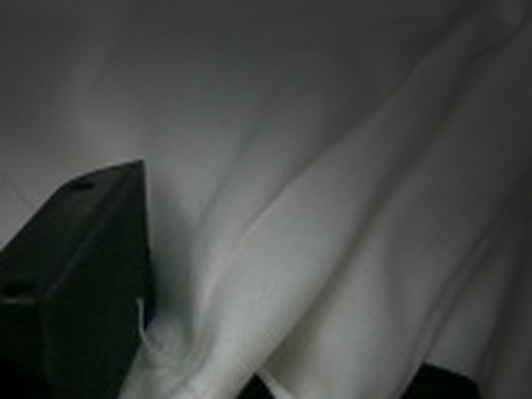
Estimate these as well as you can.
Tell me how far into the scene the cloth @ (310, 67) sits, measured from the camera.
3.7 inches
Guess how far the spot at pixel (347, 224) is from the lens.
3.3 inches
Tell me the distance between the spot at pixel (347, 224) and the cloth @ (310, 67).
0.9 inches
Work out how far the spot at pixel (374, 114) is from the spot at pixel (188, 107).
1.0 inches
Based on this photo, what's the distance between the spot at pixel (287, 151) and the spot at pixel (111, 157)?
1.0 inches
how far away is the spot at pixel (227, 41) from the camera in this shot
4.0 inches
